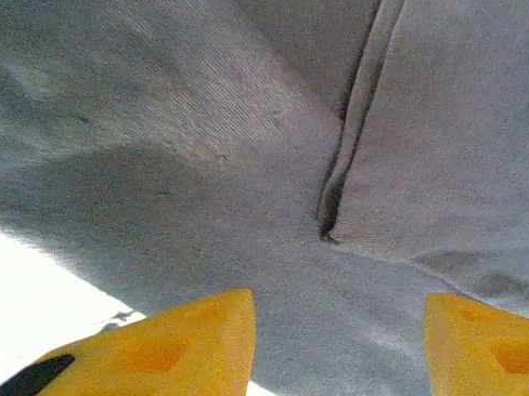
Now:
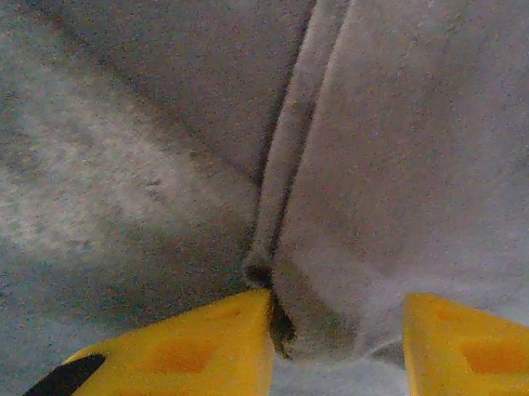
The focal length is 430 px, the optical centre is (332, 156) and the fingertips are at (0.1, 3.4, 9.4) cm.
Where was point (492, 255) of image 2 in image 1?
[498, 187]
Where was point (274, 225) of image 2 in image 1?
[348, 158]
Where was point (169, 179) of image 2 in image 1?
[287, 110]
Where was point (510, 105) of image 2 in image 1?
[509, 71]
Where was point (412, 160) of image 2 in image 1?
[443, 107]
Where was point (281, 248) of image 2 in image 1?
[350, 177]
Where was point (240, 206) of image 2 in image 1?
[328, 136]
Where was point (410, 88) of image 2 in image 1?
[444, 54]
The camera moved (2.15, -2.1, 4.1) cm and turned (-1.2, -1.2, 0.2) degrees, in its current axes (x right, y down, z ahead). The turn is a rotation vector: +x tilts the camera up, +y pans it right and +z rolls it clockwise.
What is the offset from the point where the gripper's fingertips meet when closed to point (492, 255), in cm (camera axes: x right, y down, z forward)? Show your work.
In image 1: (498, 187)
Lens distortion: small
Without the rotation = (498, 187) rotated by (1.2, 1.2, -0.2) degrees = (508, 178)
Disparity in y = 178 - 255 = -77 px
Pixels from centre = 178 - 156 = 22 px
Depth = (focal length * move down - pixels from centre * move ahead) / disparity = (430 * (-2.1) - 22 * 4.1) / (-77) = (-903 - 90.2) / (-77) = -993.2 / (-77) = 12.9 cm
Right of the camera = (x - centre x) * depth / focal length = (492 - 332) * 12.9 / 430 = 4.8 cm
Down from the camera = (y - centre y) * depth / focal length = (255 - 156) * 12.9 / 430 = 3.0 cm
Offset = (right, down, depth) - fingertips = (4.8, 3.0, 12.9) - (0.1, 3.4, 9.4) = (4.7, -0.4, 3.5) cm
Would the fingertips close on that exact spot? no
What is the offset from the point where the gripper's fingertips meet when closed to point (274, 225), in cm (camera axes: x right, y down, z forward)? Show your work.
In image 1: (348, 158)
Lens distortion: small
Without the rotation = (348, 158) rotated by (1.2, 1.2, -0.2) degrees = (357, 149)
Disparity in x = 357 - 274 = 83 px
Pixels from centre = 357 - 332 = 25 px
Depth = (focal length * move right - pixels from centre * move ahead) / disparity = (430 * 2.15 - 25 * 4.1) / 83 = (924.5 - 102.5) / 83 = 822 / 83 = 9.9 cm
Right of the camera = (x - centre x) * depth / focal length = (274 - 332) * 9.9 / 430 = -1.3 cm
Down from the camera = (y - centre y) * depth / focal length = (225 - 156) * 9.9 / 430 = 1.6 cm
Offset = (right, down, depth) - fingertips = (-1.3, 1.6, 9.9) - (0.1, 3.4, 9.4) = (-1.4, -1.8, 0.5) cm
Would the fingertips close on that exact spot? maybe
